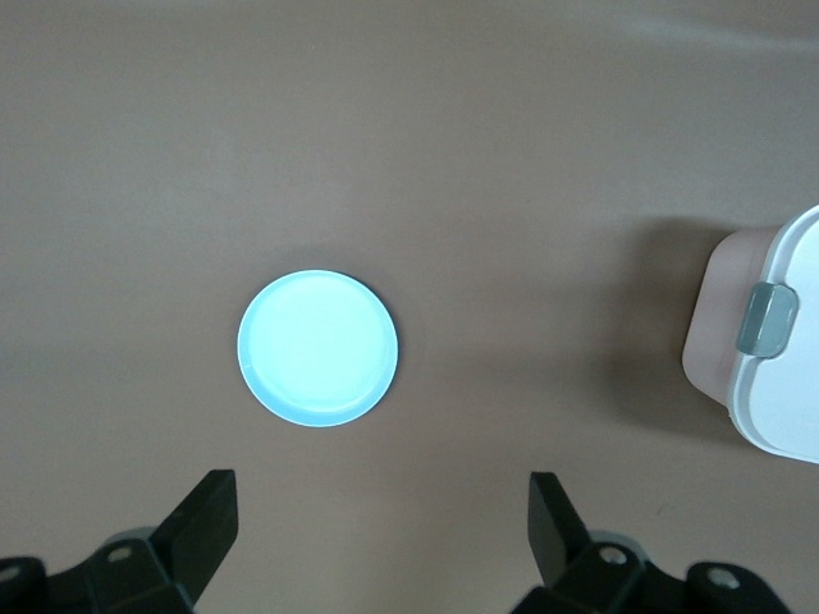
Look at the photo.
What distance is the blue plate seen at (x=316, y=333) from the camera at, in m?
0.584
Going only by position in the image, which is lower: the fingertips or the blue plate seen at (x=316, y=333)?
the fingertips
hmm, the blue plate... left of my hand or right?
left
